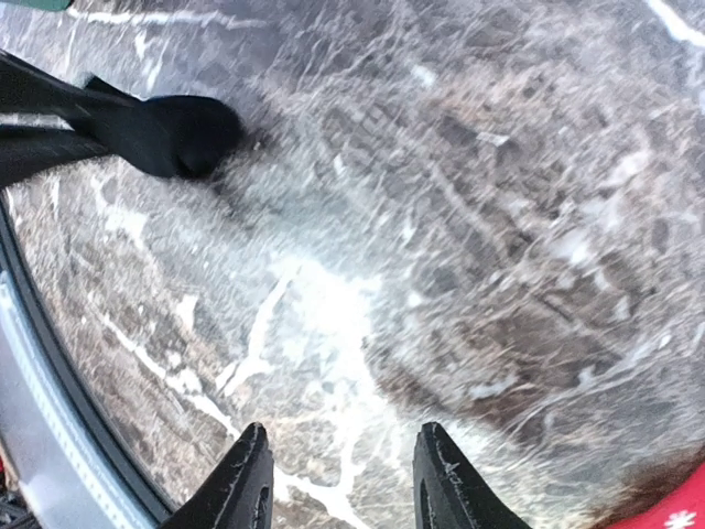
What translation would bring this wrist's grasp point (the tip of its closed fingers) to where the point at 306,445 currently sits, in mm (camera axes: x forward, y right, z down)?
(46, -14, 21)

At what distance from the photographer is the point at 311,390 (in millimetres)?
135

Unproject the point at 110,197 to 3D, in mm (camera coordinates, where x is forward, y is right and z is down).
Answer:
(176, -125, -36)

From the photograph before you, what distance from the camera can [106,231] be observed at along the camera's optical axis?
0.181 metres

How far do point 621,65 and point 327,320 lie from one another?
0.129 meters

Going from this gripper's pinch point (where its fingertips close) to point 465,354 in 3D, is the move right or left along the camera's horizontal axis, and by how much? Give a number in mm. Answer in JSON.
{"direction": "right", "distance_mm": 38}

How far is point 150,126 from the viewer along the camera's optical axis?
0.342 feet

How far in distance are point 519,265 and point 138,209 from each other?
6.60 inches

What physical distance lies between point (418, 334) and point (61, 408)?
296mm

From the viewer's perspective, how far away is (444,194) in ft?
0.358

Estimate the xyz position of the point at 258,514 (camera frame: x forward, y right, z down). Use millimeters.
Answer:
(83, -22, 65)

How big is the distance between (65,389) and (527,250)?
31.8cm

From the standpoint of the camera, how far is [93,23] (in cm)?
18.2

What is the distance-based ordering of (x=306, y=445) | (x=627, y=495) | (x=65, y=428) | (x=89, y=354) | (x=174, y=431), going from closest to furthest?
1. (x=627, y=495)
2. (x=306, y=445)
3. (x=174, y=431)
4. (x=89, y=354)
5. (x=65, y=428)

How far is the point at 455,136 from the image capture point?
10.6 cm

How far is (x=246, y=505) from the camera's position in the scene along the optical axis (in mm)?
73

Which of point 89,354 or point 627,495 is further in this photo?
point 89,354

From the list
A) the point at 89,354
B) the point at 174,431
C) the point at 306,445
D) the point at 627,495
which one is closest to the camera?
the point at 627,495

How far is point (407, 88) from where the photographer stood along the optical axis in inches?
4.33

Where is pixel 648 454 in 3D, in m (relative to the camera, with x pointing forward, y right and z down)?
(0.087, 0.103, 0.064)

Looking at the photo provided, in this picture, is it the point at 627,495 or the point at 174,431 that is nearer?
the point at 627,495

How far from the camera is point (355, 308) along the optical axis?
12.5cm

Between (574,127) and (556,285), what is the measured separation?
47mm

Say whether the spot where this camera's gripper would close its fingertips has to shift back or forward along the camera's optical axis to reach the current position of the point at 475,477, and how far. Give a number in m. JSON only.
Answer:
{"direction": "back", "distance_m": 0.023}

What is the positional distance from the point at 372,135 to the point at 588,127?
0.222ft

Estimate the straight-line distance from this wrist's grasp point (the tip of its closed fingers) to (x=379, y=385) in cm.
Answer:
3.5
